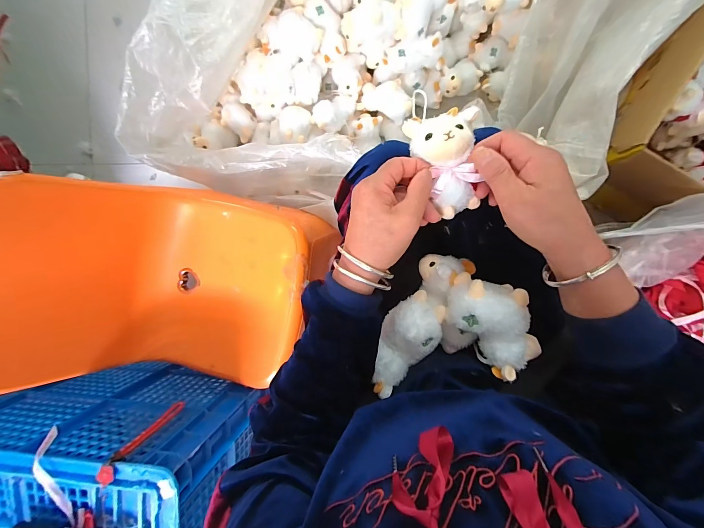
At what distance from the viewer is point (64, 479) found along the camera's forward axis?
1.329 feet

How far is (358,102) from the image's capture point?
75.2 cm

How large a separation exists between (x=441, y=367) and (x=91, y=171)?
1.143m

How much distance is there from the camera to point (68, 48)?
94.1cm

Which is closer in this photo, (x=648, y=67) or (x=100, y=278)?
(x=100, y=278)

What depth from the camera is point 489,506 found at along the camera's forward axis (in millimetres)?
218

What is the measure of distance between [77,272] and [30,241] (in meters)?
0.077

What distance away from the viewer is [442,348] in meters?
0.415

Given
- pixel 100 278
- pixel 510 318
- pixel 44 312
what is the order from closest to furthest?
pixel 510 318 → pixel 44 312 → pixel 100 278

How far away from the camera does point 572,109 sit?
0.566m

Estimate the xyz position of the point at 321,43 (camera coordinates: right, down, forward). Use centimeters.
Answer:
(-6.5, -47.0, 68.3)

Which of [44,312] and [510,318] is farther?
[44,312]

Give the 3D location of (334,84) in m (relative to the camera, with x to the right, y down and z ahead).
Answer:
(-0.043, -0.435, 0.776)

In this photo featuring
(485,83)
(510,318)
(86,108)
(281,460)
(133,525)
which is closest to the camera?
(281,460)

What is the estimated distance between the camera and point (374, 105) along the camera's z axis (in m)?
0.749

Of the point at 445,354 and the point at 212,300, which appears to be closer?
the point at 445,354

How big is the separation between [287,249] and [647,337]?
467 millimetres

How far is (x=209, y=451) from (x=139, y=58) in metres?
0.710

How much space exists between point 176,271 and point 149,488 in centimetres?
34.4

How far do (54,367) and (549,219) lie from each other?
0.660m

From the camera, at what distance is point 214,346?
0.601m

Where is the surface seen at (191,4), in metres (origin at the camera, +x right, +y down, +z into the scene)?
(-0.290, -0.466, 0.577)

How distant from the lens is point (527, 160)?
0.275 metres
